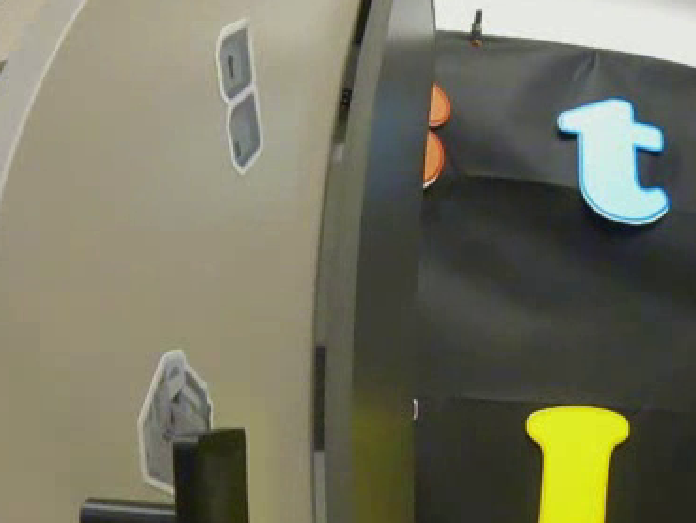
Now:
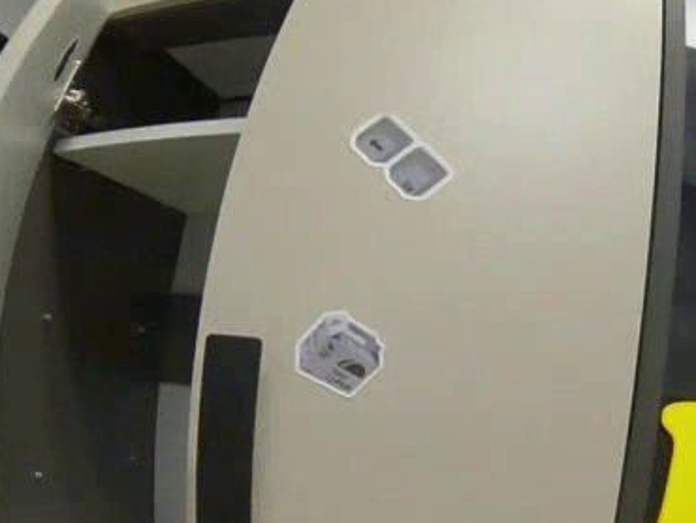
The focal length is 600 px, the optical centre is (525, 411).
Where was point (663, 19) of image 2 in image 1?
[359, 7]
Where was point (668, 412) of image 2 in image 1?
[533, 418]
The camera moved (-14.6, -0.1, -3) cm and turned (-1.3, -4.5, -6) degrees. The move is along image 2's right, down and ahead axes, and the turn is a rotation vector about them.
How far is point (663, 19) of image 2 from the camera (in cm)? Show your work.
Match in image 1: (359, 7)
Lens distortion: too large to triangulate
Estimated depth ≈ 32.9 cm
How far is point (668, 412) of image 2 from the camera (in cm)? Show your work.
Match in image 1: (533, 418)
Lens distortion: small
Corrected for the turn = (533, 418) rotated by (1.3, 4.5, 6) degrees = (580, 408)
Disparity in x = 580 − 668 = -88 px
Pixels from centre = 580 − 525 = 55 px
Depth = (focal length × move right − pixels from centre × move ahead) / disparity = (600 × (-14.6) − 55 × (-3)) / (-88) = (-8760 − (-165)) / (-88) = -8595 / (-88) = 97.7 cm
